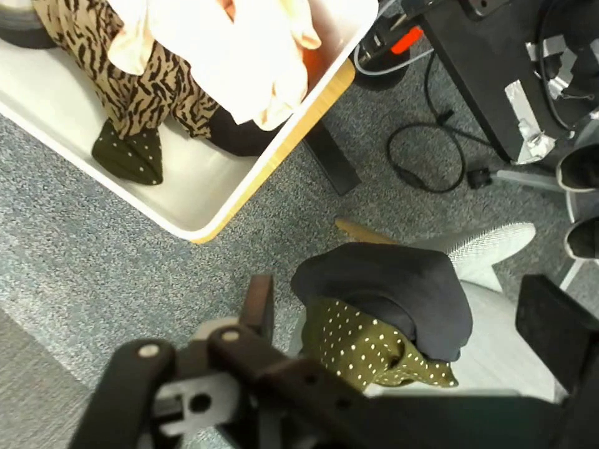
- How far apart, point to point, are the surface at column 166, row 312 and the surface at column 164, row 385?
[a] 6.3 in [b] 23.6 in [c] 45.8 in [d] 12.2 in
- [c]
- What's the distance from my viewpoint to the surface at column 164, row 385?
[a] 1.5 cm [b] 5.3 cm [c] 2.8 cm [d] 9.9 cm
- [d]
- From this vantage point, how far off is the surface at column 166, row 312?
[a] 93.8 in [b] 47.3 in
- [b]
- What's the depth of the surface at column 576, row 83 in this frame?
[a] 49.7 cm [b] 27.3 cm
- [a]
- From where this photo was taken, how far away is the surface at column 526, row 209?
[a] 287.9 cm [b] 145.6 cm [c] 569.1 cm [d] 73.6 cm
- [b]
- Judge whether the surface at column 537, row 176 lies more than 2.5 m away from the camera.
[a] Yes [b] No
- [b]
